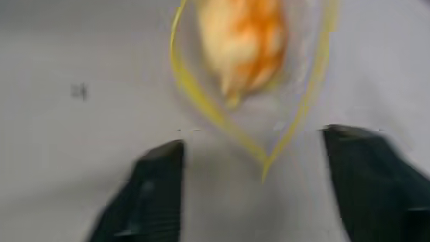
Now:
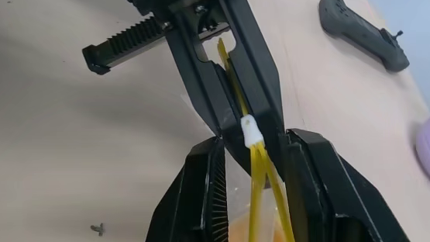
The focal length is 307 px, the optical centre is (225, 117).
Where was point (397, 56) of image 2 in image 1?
out of view
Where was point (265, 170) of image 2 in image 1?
moved
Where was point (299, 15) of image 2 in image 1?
out of view
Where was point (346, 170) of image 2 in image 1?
on the gripper
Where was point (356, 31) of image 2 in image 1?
out of view
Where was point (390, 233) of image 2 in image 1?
on the gripper
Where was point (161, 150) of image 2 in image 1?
[134, 18]
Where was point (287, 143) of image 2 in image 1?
on the gripper
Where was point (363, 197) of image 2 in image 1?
on the gripper
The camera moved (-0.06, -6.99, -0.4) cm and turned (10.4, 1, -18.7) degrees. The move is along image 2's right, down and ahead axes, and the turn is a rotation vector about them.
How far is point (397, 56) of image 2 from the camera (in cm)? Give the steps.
Same point in image 1: out of view, so can't triangulate
Depth by eye: about 51.9 cm
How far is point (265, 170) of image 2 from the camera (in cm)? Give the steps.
Same point in image 1: it moved, so can't triangulate
Depth by eye: about 10.0 cm
